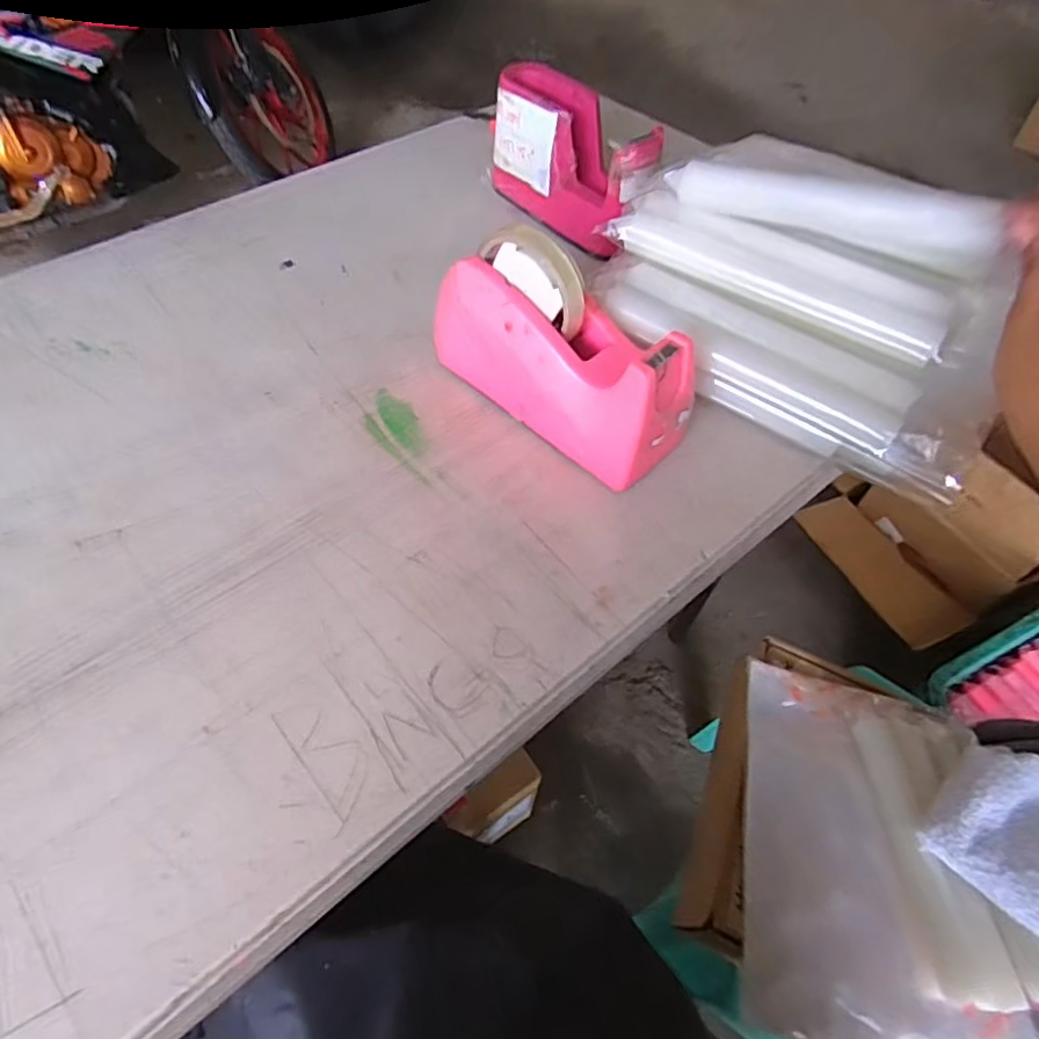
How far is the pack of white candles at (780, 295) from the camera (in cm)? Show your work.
Opposite edges: (593, 290), (995, 404)
True size ≈ 27.1 cm
Size in the image = √((995 − 593)² + (404 − 290)²) = 418 px
Focal length ≈ 650 px
Distance = focal length × true size ÷ size in the image = 650 × 27.1 ÷ 418 = 42.1 cm
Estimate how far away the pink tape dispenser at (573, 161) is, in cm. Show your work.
Opposite edges: (498, 78), (660, 160)
True size ≈ 16.5 cm
Size in the image = √((660 − 498)² + (160 − 78)²) = 182 px
Distance = focal length × true size ÷ size in the image = 650 × 16.5 ÷ 182 = 58.9 cm
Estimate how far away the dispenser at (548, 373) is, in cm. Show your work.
Opposite edges: (449, 268), (681, 438)
True size ≈ 19.6 cm
Size in the image = √((681 − 449)² + (438 − 268)²) = 288 px
Distance = focal length × true size ÷ size in the image = 650 × 19.6 ÷ 288 = 44.2 cm
